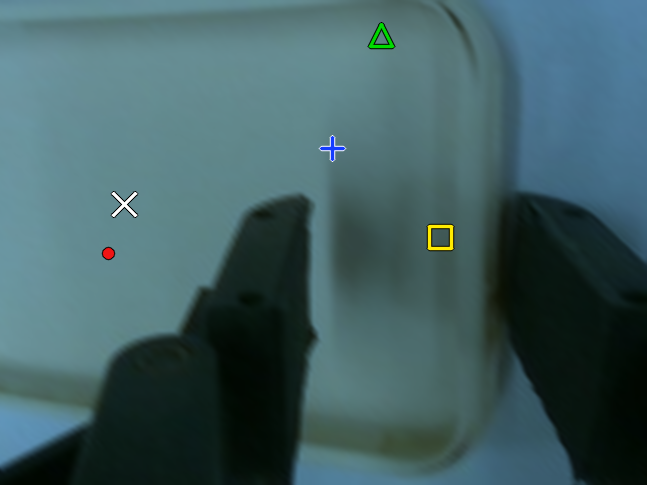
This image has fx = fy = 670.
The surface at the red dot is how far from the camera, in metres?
0.137 meters.
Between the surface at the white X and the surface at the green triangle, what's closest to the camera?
The surface at the green triangle.
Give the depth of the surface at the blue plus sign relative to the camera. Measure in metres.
0.111 meters.
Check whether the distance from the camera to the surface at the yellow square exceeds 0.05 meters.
Yes.
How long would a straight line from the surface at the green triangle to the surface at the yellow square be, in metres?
0.034 meters.
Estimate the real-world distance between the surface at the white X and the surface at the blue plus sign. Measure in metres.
0.046 meters.
